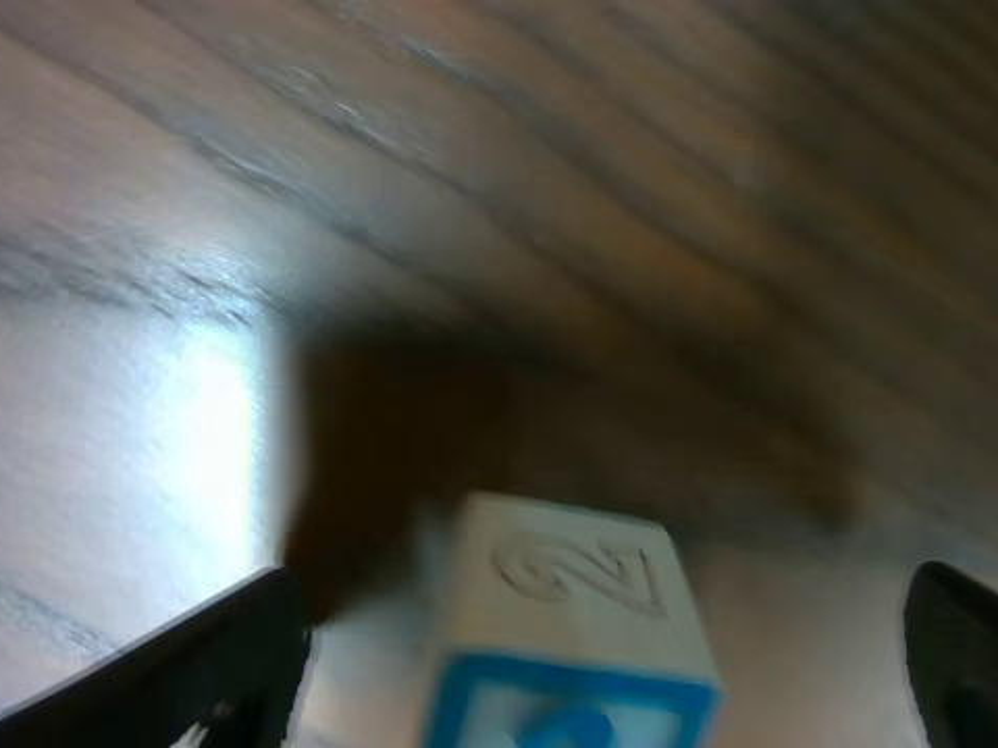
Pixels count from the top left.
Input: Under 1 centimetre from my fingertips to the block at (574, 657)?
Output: No.
